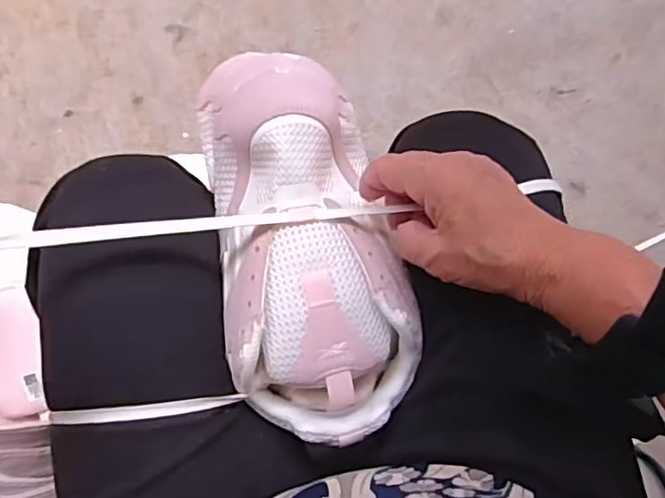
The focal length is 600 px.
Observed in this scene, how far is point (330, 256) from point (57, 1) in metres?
0.739

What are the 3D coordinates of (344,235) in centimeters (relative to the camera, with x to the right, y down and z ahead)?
(0.8, -0.8, 36.4)

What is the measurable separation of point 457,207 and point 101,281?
204 mm

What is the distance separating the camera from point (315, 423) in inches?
14.66

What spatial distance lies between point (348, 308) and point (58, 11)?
754 mm

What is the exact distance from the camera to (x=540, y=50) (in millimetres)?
830

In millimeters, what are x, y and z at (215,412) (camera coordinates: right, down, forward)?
(-69, 98, 362)

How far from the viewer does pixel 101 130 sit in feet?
2.748

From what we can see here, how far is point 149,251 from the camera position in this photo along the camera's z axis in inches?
14.18

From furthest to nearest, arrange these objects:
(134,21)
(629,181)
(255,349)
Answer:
(134,21)
(629,181)
(255,349)

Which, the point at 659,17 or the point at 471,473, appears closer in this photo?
the point at 471,473

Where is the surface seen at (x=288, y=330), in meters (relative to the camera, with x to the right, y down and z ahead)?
(-0.026, 0.048, 0.354)

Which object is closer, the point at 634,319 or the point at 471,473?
the point at 634,319

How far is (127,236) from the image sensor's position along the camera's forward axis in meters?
0.349

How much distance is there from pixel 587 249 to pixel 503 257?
40 mm

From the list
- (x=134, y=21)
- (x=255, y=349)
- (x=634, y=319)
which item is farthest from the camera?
(x=134, y=21)

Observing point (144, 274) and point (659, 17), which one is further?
point (659, 17)

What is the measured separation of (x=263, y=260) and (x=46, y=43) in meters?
0.691

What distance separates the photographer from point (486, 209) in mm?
307

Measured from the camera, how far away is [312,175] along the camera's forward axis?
0.374 m

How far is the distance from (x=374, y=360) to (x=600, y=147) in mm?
575

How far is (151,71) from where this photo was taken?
84.5cm

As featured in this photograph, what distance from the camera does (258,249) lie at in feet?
1.180
